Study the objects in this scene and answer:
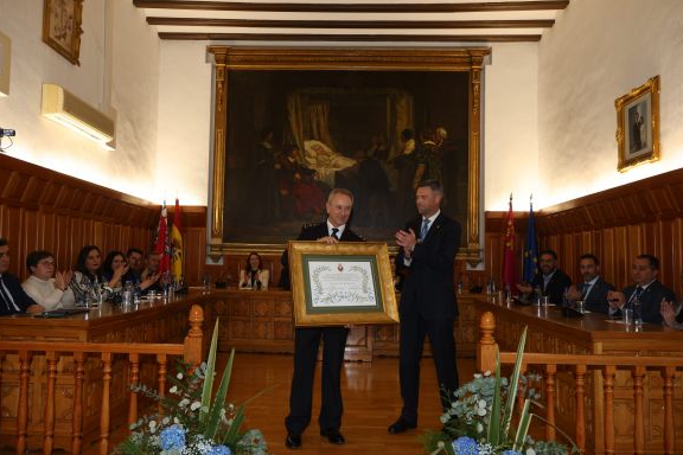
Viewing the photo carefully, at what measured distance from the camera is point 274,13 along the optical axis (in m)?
8.95

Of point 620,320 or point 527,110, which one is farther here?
point 527,110

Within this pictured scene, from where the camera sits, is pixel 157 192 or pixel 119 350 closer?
pixel 119 350

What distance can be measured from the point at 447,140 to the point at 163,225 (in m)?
4.75

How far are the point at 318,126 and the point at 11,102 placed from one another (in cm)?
506

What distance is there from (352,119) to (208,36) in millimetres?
2794

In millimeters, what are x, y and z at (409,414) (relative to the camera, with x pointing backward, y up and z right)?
(-4237, -1373, 500)

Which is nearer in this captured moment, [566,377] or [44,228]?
[566,377]

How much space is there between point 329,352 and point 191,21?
279 inches

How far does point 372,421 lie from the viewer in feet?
15.1

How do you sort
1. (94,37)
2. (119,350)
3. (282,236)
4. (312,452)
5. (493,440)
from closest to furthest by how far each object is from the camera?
1. (493,440)
2. (119,350)
3. (312,452)
4. (94,37)
5. (282,236)

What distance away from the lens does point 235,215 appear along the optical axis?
9.47 m

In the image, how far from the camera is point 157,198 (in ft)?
31.5

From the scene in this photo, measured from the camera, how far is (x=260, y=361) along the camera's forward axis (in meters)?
7.45

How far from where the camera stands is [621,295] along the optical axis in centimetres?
488

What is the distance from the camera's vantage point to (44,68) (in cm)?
594

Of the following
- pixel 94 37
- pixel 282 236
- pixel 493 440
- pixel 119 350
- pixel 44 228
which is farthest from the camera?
pixel 282 236

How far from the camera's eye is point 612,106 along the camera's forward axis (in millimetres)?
6890

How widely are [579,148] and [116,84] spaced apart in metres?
6.40

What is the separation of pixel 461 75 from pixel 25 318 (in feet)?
25.6

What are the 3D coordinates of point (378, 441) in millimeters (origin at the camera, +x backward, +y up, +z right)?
(-4047, -1505, 262)

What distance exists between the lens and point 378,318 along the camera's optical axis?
3.66 meters

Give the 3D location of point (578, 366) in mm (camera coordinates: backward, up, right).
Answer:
(-2957, -710, 1204)
